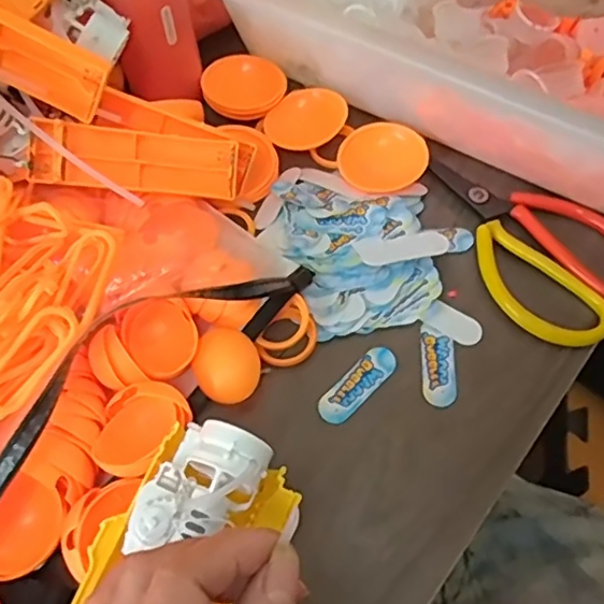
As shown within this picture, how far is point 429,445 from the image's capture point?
320 mm

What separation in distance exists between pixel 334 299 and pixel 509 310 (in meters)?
0.097

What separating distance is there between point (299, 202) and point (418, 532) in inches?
7.80

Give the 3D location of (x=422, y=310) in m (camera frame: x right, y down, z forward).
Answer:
(0.068, 0.005, 0.355)

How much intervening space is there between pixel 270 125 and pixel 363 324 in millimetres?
153

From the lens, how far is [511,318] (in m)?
0.350

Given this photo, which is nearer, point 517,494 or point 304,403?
point 304,403

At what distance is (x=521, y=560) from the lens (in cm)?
38.9

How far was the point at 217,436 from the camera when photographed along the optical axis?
0.279m

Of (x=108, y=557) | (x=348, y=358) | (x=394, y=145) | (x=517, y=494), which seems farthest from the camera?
(x=517, y=494)

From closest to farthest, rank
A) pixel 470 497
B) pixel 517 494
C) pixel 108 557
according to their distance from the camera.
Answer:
pixel 108 557 → pixel 470 497 → pixel 517 494

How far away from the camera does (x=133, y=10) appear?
0.361 m

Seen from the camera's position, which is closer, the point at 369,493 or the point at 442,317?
the point at 369,493

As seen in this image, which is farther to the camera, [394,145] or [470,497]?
[394,145]

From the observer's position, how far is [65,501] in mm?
287

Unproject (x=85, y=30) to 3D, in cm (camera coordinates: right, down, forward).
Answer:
(-11.8, -14.8, 34.3)

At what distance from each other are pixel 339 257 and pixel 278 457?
4.64 inches

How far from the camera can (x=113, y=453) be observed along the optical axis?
0.300 meters

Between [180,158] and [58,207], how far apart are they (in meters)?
0.073

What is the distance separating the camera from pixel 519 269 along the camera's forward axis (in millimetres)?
368

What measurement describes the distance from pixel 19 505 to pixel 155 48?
0.267 m

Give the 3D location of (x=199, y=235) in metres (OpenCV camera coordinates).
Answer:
(-0.058, -0.037, 0.357)

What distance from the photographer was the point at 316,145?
1.355 feet
